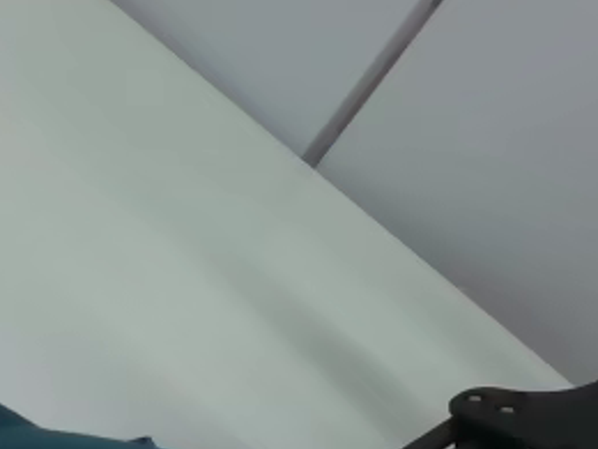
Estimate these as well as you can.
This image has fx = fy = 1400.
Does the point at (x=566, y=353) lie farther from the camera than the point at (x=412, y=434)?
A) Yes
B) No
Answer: A
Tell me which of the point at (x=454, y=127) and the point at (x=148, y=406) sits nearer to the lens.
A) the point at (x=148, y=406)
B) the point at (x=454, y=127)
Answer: A
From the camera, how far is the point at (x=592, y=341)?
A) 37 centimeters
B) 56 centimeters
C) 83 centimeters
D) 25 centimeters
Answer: C
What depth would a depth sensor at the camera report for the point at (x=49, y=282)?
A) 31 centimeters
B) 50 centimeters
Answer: B
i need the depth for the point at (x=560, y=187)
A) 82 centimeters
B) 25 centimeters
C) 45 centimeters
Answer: A
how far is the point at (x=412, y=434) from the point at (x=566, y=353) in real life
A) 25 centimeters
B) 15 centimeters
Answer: A
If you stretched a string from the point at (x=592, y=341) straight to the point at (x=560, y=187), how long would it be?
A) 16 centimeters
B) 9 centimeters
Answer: B
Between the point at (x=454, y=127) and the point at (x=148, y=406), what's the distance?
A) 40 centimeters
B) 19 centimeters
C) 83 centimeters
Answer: A
